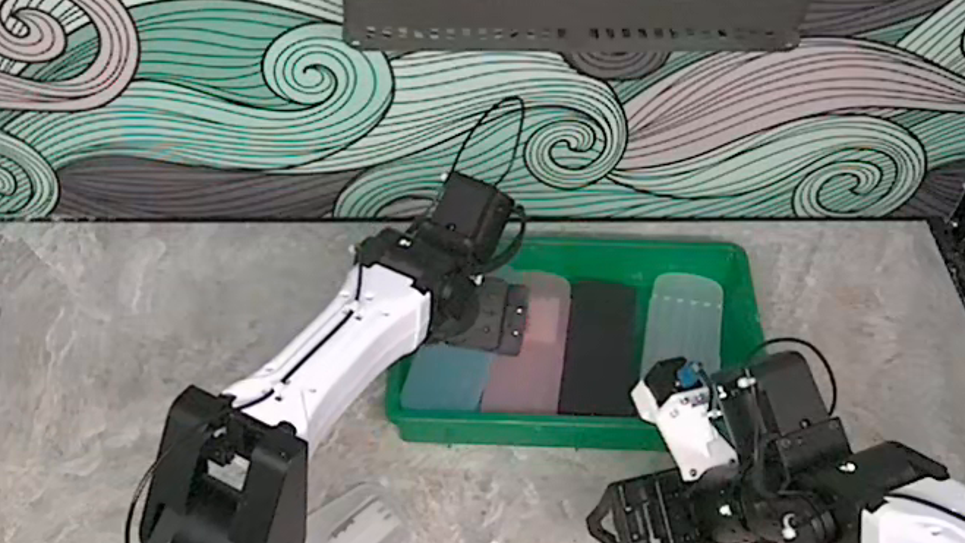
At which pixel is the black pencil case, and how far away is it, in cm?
(601, 346), 110.6 cm
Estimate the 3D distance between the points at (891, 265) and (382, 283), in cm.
70.7
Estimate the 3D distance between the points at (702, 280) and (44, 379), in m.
0.703
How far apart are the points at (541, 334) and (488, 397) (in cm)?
10.0
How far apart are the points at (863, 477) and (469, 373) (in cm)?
47.5
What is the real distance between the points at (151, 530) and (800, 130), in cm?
85.2
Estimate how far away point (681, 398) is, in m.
0.803
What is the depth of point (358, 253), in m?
0.802
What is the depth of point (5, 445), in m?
1.046
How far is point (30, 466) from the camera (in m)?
1.029
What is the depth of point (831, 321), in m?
1.148
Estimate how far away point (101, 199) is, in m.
1.260
